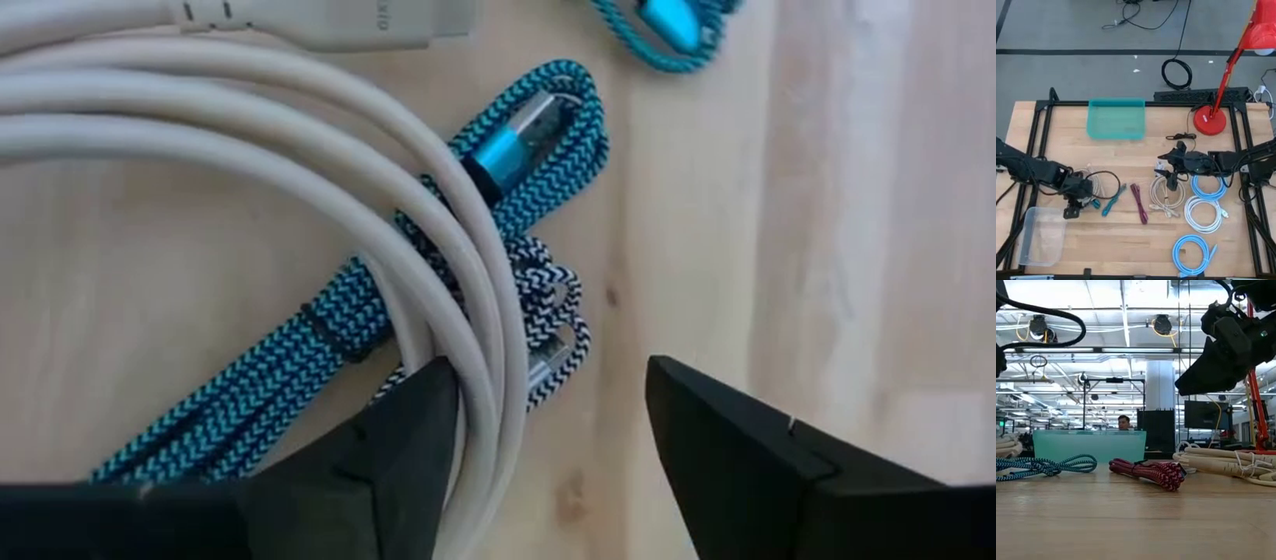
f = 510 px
To aim the arm at the white coil @ [467, 335], jog it 0.7 inches left and 0.4 inches up.
The scene depth at the metal USB plug @ [522, 132] is 4.5 inches.
Seen from the wrist camera, the metal USB plug @ [522, 132] is offset from the fingertips by 0.2 inches left.
To aim directly at the metal USB plug @ [522, 132], the end effector must shift, in its own camera frame, up.
